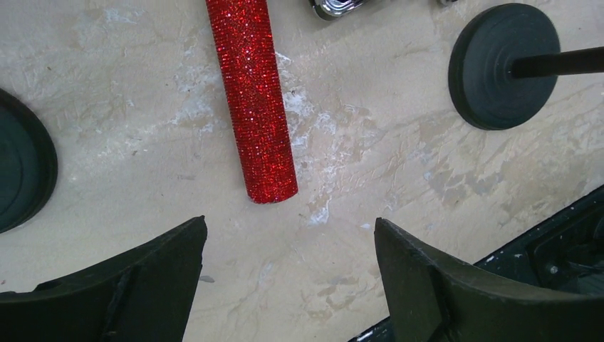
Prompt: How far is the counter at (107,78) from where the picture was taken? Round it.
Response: around 21 cm

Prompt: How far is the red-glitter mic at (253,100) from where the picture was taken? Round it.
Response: around 20 cm

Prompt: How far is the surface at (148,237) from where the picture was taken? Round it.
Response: around 24 cm

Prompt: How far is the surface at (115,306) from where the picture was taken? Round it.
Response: around 8 cm

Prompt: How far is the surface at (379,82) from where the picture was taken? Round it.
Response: around 26 cm

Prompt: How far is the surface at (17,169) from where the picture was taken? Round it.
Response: around 20 cm

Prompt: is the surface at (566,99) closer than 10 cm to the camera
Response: no

